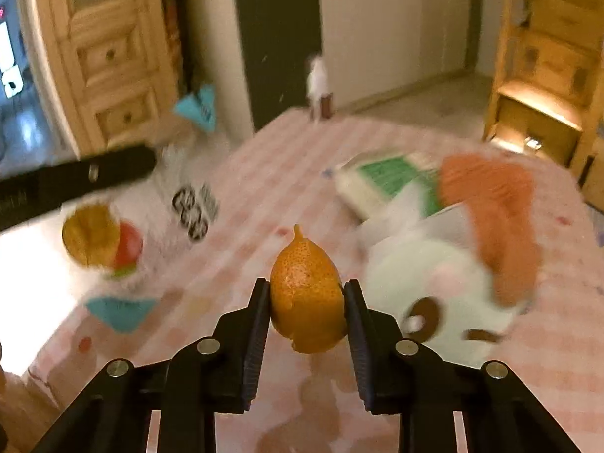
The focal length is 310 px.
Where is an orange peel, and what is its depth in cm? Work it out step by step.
Position in the image: (307, 298)
Edge pixels: (270, 292), (342, 286)
Size in pixels = √((342 − 270)² + (292 − 286)²) = 72 px
True size ≈ 2.7 cm
Depth = focal length × true size ÷ size in pixels = 310 × 2.7 ÷ 72 = 11.6 cm
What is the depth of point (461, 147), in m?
0.352
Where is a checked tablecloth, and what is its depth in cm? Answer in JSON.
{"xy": [549, 362], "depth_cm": 14.0}
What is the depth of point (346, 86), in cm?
134.5
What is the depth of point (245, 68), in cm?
98.3
